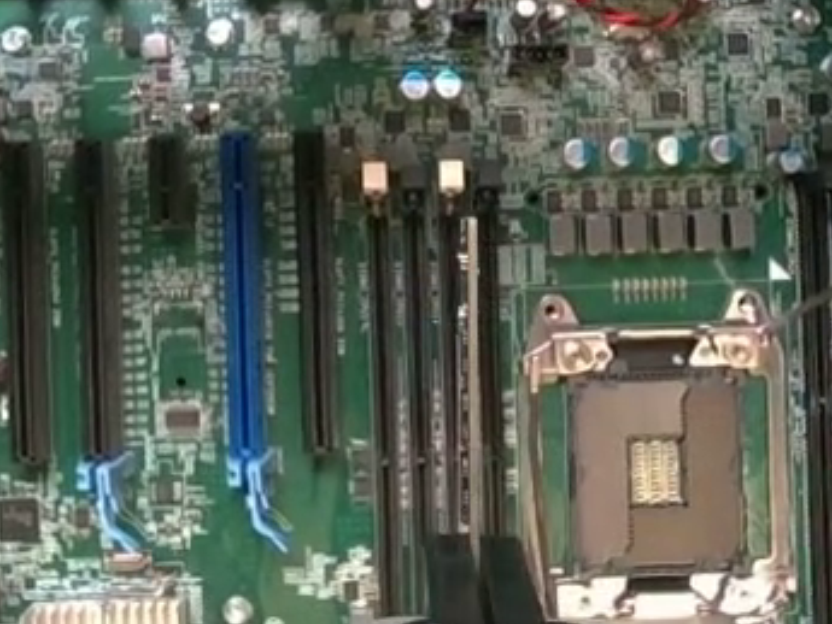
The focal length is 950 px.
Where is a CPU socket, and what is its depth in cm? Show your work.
Pixel: (657, 466)
Endpoints: (519, 460), (789, 453)
Size in pixels = sqrt((789 - 519)**2 + (460 - 453)**2) = 270 px
Real size ~ 7.8 cm
Depth = focal length * real size / size in pixels = 950 * 7.8 / 270 = 27.4 cm
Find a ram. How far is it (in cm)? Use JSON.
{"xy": [476, 393], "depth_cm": 26.9}
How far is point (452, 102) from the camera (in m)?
0.273
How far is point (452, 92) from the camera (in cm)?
26.5
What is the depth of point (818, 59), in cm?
27.5
